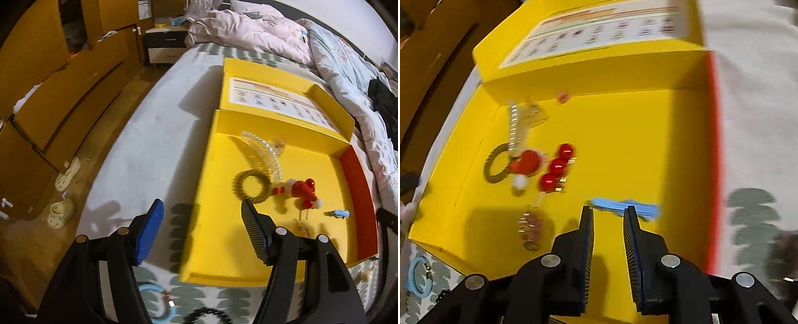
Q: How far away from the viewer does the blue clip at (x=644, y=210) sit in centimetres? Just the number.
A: 19.6
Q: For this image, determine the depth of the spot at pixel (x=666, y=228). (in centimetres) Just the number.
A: 19.4
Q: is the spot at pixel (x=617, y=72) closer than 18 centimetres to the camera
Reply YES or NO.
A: NO.
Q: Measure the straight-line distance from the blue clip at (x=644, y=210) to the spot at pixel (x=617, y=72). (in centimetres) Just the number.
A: 16.0
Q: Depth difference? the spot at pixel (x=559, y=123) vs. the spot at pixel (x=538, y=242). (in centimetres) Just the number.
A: 7.6
